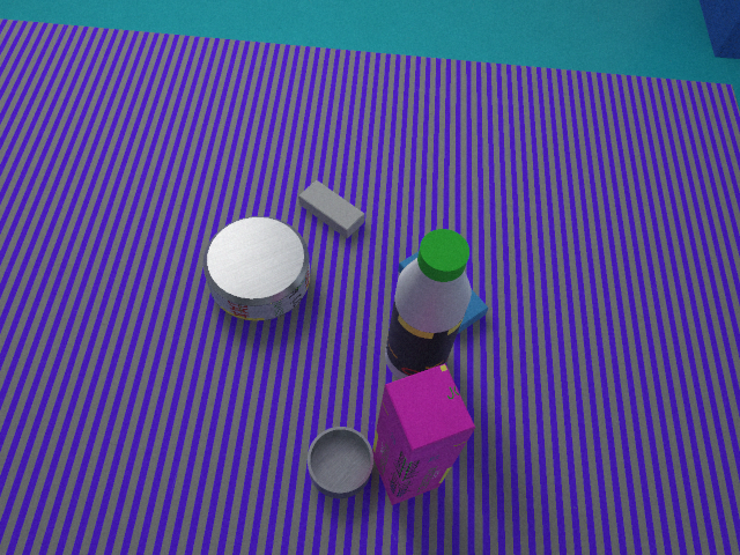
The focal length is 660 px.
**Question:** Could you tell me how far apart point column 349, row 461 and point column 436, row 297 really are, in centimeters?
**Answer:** about 15.2 centimeters

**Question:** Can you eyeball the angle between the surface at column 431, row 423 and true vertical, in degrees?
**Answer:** about 90°

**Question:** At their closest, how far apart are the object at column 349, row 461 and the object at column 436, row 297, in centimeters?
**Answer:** about 5.9 centimeters

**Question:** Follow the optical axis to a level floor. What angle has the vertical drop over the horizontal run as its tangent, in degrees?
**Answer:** about 60°

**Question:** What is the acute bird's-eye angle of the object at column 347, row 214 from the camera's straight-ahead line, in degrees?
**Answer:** about 56°

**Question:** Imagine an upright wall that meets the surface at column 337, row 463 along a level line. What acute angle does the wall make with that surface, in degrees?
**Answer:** about 90°

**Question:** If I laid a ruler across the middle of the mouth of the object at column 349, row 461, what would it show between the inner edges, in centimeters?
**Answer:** about 4.3 centimeters

